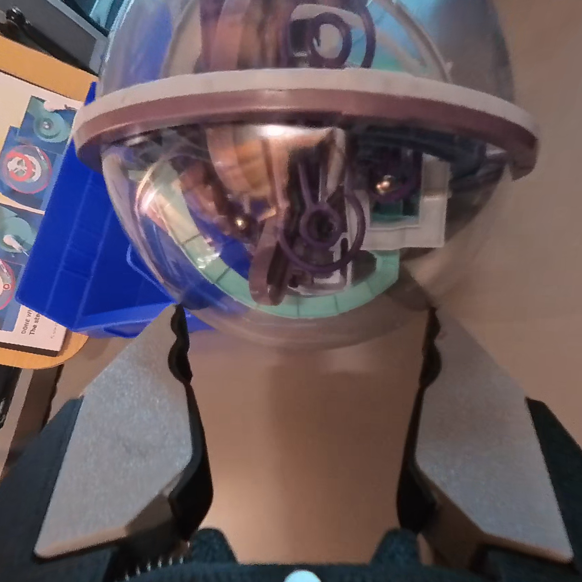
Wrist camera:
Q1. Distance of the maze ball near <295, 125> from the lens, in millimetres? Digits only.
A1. 78

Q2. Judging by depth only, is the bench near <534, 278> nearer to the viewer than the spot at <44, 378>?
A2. yes

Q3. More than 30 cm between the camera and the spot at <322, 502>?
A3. no

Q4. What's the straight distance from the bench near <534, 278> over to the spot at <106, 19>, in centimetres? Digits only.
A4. 309.5

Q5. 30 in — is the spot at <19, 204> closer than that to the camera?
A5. yes

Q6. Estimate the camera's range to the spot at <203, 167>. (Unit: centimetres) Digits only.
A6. 9.0

